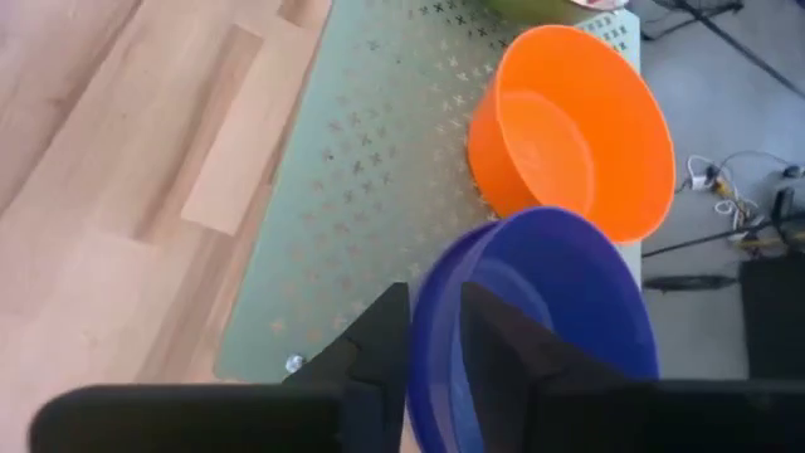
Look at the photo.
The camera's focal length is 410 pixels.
Operator: Would panning the wrist camera slightly right bring the blue bowl @ (541, 257) nearer the image centre?
Robot: yes
Operator: To set a sponge in the same half of the image as the part of the blue bowl @ (541, 257), should the robot put it in the left or right half?
Robot: right
